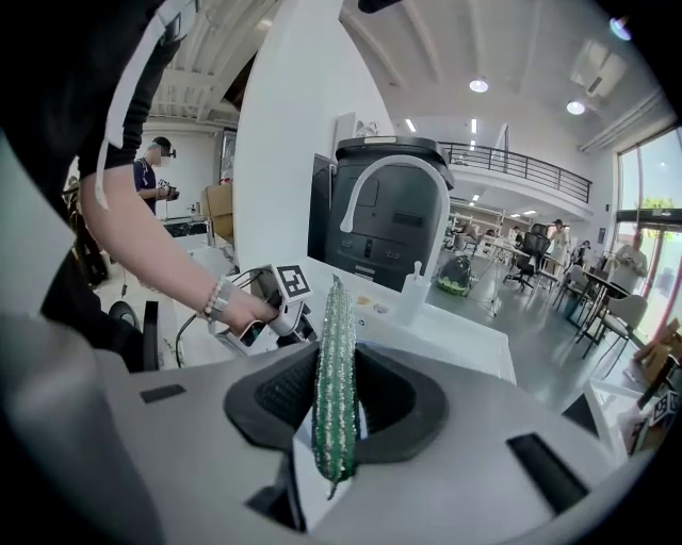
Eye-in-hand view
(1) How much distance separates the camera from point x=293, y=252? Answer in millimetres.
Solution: 666
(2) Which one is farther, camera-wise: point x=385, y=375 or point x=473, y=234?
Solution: point x=473, y=234
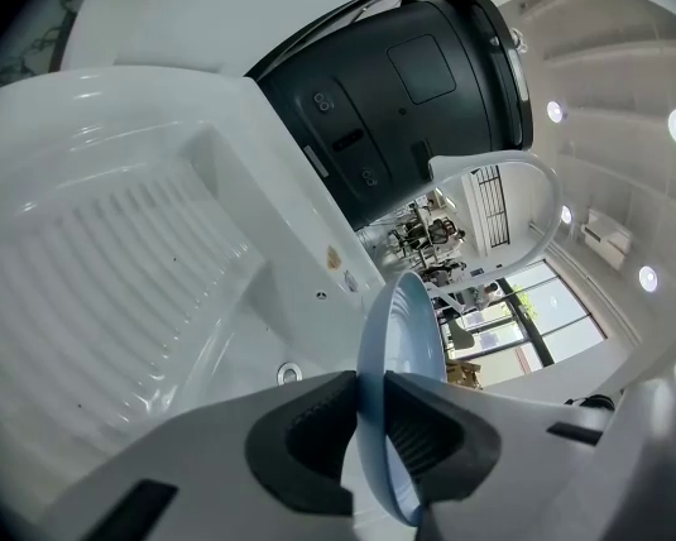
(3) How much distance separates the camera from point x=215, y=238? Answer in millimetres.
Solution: 217
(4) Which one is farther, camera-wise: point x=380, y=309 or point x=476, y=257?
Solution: point x=476, y=257
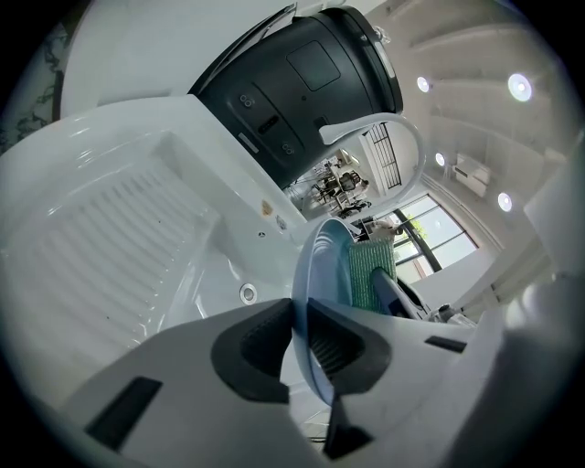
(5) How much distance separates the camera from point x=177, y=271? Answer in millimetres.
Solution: 178
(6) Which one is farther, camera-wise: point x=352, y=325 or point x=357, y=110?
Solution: point x=357, y=110
